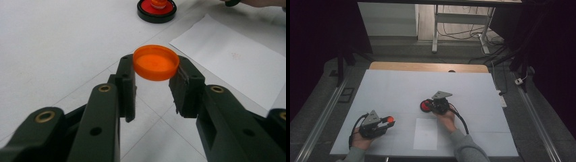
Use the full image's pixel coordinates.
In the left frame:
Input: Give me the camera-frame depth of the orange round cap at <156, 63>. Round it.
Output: about 11 centimetres
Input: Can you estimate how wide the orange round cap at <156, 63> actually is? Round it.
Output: about 3 centimetres
